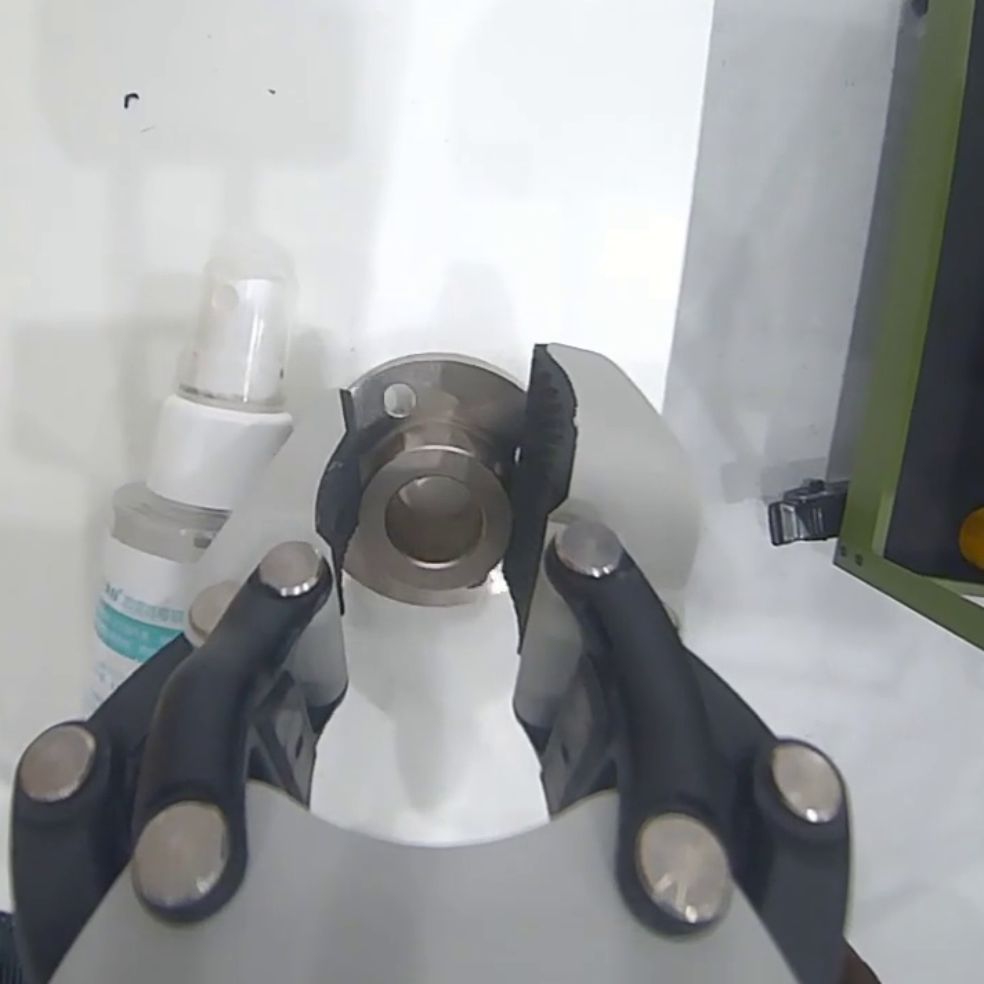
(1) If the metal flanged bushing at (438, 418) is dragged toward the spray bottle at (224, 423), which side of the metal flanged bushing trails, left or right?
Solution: Right.
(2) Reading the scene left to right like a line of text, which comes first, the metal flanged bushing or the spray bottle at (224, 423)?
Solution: The spray bottle.
